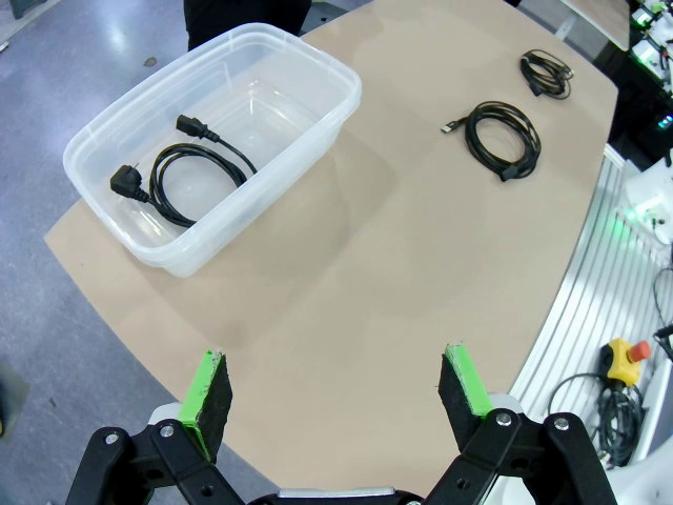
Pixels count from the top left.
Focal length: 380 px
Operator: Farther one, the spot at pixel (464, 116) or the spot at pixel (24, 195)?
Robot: The spot at pixel (24, 195) is the more distant one.
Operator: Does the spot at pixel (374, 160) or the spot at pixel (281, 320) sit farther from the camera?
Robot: The spot at pixel (374, 160) sits farther back.
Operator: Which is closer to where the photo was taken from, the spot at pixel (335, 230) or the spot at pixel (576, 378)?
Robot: The spot at pixel (335, 230) is in front.
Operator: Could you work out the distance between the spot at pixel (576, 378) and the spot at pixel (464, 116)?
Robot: 53.3 cm or so.
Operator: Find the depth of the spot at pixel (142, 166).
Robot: 45.5 cm from the camera.
